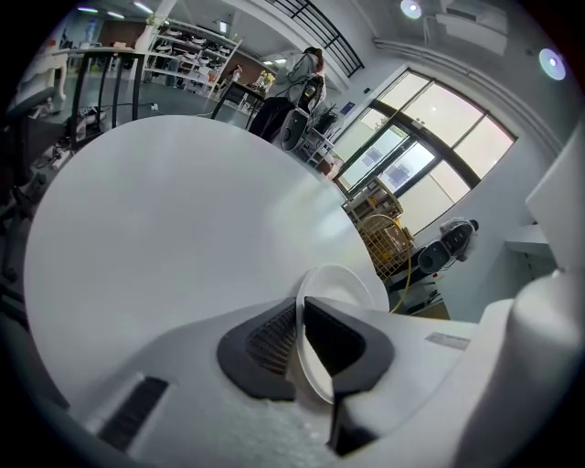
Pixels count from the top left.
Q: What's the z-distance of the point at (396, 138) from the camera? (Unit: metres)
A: 2.695 metres
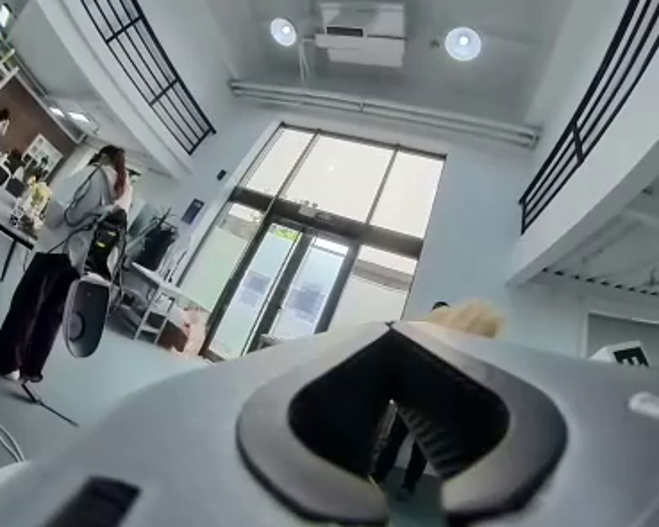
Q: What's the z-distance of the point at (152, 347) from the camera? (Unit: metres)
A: 3.232 metres
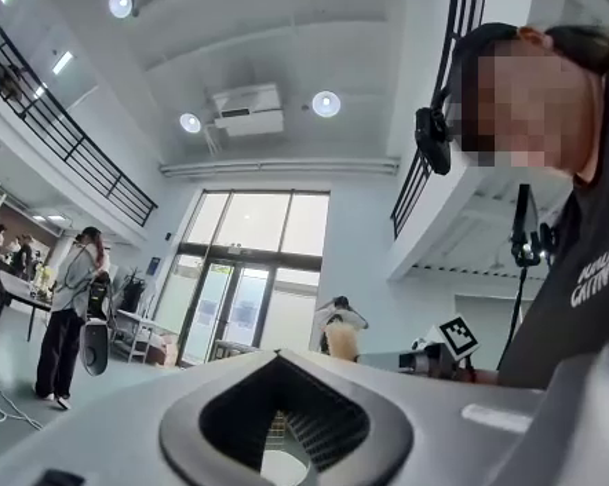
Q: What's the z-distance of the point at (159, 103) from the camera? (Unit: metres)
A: 4.186 metres
